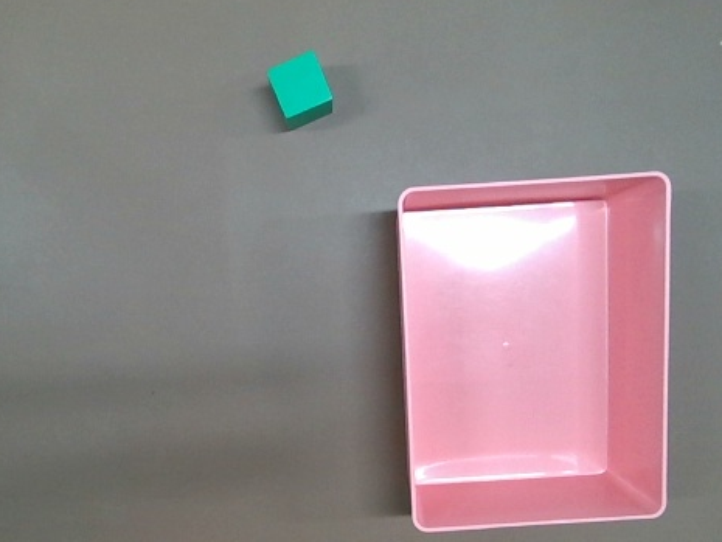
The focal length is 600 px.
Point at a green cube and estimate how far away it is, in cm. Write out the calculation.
Pixel: (298, 89)
Endpoints: (289, 60), (313, 120)
Size in the image = sqrt((313 - 289)^2 + (120 - 60)^2) = 65 px
True size: about 5.9 cm
Depth = focal length * true size / size in the image = 600 * 5.9 / 65 = 54.5 cm
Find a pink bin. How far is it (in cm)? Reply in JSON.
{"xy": [534, 350], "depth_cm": 64.8}
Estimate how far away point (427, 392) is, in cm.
65.7
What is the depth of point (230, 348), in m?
0.65
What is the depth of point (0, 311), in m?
0.65
